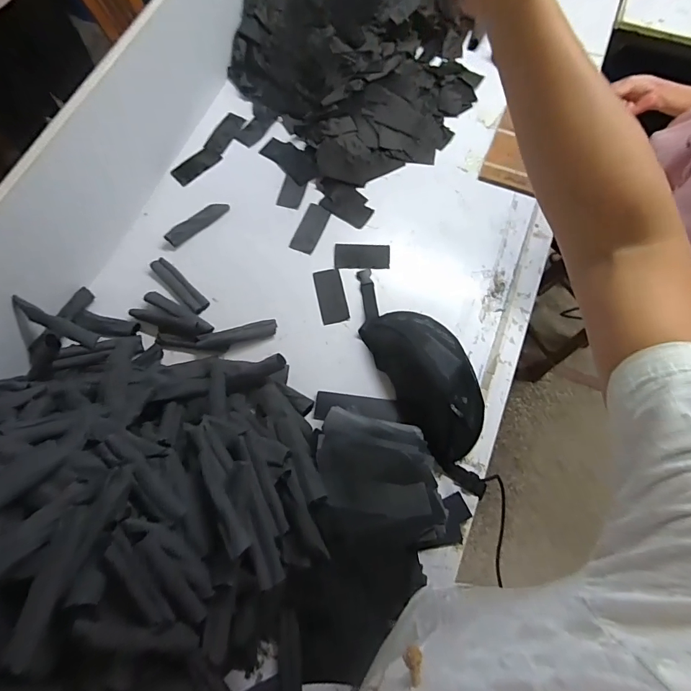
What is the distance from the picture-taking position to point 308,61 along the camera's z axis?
3.001 feet

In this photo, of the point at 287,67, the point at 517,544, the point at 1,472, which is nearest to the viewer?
the point at 1,472

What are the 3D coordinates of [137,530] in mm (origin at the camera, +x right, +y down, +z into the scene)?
(-247, 216, 502)

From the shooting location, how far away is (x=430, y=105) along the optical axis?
923 millimetres

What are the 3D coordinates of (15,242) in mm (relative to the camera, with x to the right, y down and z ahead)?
(-566, -180, 690)

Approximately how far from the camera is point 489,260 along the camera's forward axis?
0.84 m

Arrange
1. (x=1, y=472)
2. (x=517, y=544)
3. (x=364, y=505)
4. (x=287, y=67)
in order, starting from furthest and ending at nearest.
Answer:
(x=517, y=544)
(x=287, y=67)
(x=364, y=505)
(x=1, y=472)

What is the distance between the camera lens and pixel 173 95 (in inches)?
34.00

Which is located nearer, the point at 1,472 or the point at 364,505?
the point at 1,472

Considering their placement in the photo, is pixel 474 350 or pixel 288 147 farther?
pixel 288 147

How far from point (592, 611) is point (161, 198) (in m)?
1.01

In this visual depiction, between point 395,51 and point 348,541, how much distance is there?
108.7 centimetres

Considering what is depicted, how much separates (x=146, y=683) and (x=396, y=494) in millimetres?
421

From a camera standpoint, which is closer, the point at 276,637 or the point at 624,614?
the point at 624,614

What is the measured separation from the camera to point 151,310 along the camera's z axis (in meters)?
0.82

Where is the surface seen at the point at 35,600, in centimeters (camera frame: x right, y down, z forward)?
(-32.8, 26.7, 45.6)

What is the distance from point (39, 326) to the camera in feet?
2.55

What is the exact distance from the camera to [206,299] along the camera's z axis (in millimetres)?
830

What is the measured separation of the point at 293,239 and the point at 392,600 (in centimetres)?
68.8

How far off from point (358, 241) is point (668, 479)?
725 millimetres

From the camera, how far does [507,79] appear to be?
31.4 cm

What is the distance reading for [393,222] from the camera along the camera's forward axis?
864 millimetres

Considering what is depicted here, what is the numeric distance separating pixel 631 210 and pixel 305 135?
80.5 centimetres
